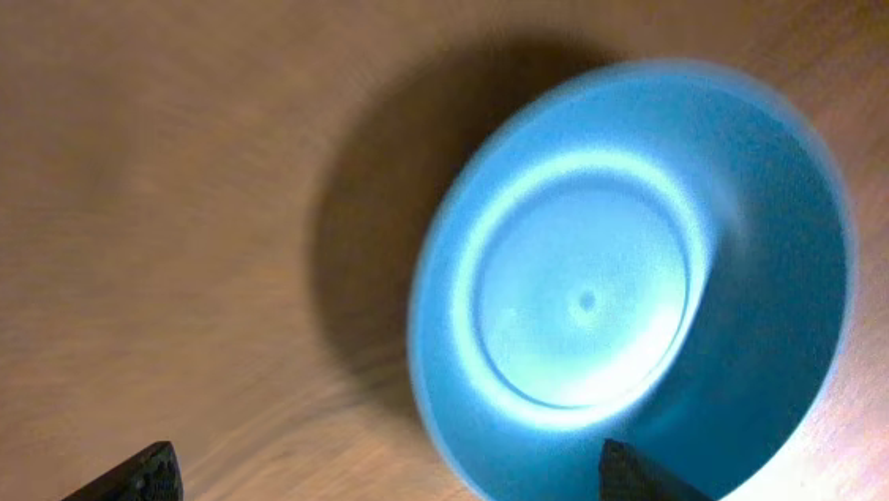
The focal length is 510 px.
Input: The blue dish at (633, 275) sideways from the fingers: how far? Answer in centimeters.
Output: Right: 13 cm
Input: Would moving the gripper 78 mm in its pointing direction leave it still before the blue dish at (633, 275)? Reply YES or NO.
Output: YES
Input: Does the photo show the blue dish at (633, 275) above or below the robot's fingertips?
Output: Above
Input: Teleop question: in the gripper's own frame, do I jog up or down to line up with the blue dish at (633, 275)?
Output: Down
